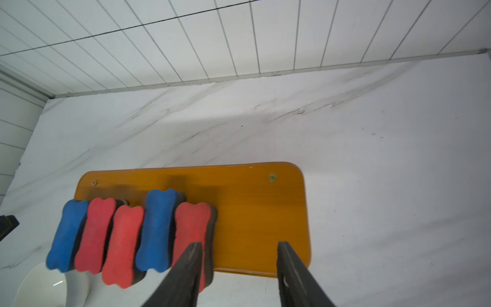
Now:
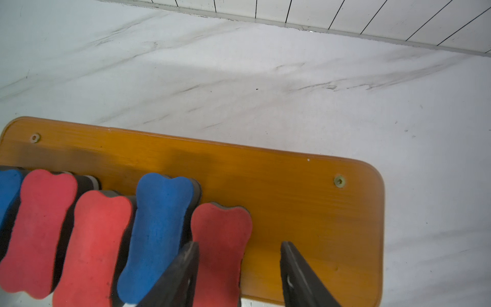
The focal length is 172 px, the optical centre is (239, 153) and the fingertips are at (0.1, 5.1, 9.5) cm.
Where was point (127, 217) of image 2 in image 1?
[140, 217]
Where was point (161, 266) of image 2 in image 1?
[160, 243]
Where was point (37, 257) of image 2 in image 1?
[94, 248]
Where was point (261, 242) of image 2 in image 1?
[225, 227]
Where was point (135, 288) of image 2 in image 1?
[146, 260]
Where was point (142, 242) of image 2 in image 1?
[149, 231]
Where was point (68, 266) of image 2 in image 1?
[110, 251]
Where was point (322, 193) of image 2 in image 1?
[261, 187]
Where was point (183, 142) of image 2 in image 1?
[174, 170]
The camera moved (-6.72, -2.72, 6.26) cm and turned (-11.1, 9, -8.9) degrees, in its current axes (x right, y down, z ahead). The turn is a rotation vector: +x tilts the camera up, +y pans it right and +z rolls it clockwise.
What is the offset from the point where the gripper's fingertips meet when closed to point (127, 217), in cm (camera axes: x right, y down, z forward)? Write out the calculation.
In image 1: (140, 217)
Lens distortion: small
Without the rotation = (140, 217) rotated by (11.1, -9, 8.9) degrees = (99, 167)
Shift in y = 167 - 217 = -50 px
Pixels from centre = 167 - 153 = 14 px
Depth = (focal length * move down - pixels from centre * move ahead) / shift = (172 * (-2.72) - 14 * 6.26) / (-50) = (-467.84 - 87.64) / (-50) = -555.48 / (-50) = 11.1 cm
Right of the camera ≈ -7.2 cm
Down from the camera ≈ 3.8 cm
From the fingertips = (right, down, depth) - fingertips = (-7.2, 3.8, 11.1) - (0.1, 5.1, 9.5) = (-7.3, -1.3, 1.6) cm
Between the fingers? no
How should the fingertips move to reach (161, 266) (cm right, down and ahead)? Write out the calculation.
In image 1: (160, 243)
Lens distortion: small
Without the rotation = (160, 243) rotated by (11.1, -9, 8.9) degrees = (121, 195)
Shift in y = 195 - 266 = -71 px
Pixels from centre = 195 - 153 = 42 px
Depth = (focal length * move down - pixels from centre * move ahead) / shift = (172 * (-2.72) - 42 * 6.26) / (-71) = (-467.84 - 262.92) / (-71) = -730.76 / (-71) = 10.3 cm
Right of the camera ≈ -4.6 cm
Down from the camera ≈ 6.3 cm
From the fingertips = (right, down, depth) - fingertips = (-4.6, 6.3, 10.3) - (0.1, 5.1, 9.5) = (-4.7, 1.2, 0.8) cm
Between the fingers? maybe
